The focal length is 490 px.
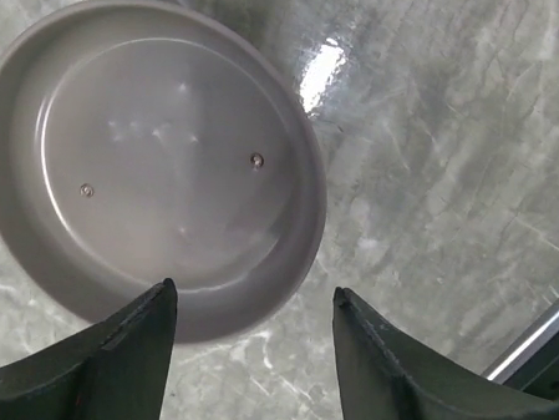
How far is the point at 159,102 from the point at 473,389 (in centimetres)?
13.7

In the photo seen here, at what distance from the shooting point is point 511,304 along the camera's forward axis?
231 millimetres

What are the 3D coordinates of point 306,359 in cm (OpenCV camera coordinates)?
(1.3, 7.3, 23.5)

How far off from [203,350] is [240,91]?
122mm

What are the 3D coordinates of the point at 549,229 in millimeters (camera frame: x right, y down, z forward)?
(118, 9, 213)

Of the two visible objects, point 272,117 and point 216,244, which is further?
point 216,244

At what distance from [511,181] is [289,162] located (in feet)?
0.304

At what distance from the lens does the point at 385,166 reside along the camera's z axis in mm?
191

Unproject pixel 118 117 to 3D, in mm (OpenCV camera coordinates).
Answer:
(-56, -32, 172)

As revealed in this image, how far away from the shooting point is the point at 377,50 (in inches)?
6.72

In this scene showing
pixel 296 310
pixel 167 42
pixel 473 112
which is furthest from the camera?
pixel 296 310

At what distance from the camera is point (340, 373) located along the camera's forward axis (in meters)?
0.133

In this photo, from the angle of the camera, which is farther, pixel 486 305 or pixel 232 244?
pixel 486 305

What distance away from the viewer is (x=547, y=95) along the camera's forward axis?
18.4cm

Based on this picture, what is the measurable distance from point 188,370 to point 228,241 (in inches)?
2.98

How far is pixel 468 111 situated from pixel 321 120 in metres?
0.055

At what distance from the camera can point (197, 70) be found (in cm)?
16.8

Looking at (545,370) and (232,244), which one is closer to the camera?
(232,244)

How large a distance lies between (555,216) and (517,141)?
0.044 metres

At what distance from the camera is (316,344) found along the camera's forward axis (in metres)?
0.231

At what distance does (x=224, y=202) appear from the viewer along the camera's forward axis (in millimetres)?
192

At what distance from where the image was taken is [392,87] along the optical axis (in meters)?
0.177

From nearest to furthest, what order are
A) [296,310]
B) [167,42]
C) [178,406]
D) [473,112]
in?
[167,42] < [473,112] < [296,310] < [178,406]
